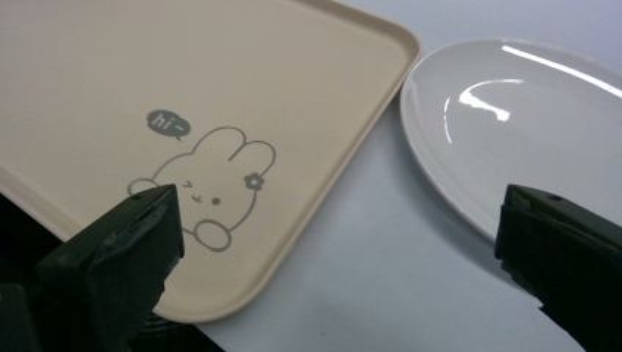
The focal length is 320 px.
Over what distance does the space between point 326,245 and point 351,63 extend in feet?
0.502

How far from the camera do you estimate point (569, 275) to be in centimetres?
6.7

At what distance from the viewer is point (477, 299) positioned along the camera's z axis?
0.159 metres

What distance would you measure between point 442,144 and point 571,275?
0.511 feet

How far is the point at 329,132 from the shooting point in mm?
210

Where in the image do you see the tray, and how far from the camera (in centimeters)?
(220, 88), 22.7 centimeters

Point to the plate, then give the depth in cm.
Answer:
(514, 125), 23.0 cm

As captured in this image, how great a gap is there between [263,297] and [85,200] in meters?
0.114

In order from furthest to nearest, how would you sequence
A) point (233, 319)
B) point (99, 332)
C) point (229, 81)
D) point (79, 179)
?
point (229, 81)
point (79, 179)
point (233, 319)
point (99, 332)

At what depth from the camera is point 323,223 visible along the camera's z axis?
0.571ft

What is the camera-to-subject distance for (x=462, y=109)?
0.235 metres

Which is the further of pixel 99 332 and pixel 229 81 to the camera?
pixel 229 81

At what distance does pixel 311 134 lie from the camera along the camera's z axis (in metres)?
0.208

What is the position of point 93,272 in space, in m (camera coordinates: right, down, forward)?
(-0.037, 0.016, 0.054)

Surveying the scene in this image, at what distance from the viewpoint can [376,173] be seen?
0.196m

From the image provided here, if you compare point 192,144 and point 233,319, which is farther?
point 192,144

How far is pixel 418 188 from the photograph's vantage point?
19.3 centimetres

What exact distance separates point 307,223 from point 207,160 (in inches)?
2.87

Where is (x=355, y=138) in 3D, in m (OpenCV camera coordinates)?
(0.030, -0.024, 0.209)
